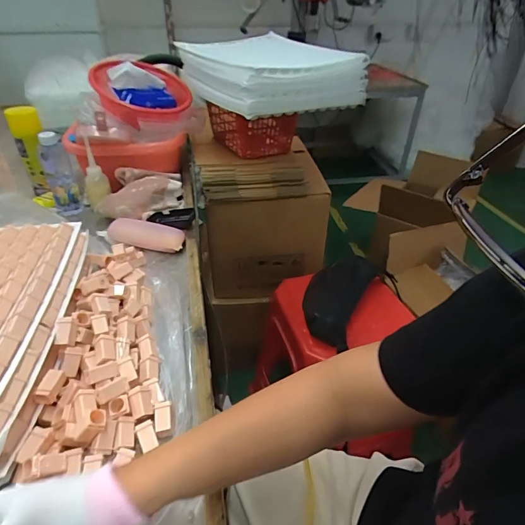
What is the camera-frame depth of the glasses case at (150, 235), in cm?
73.7
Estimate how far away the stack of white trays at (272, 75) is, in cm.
83.9
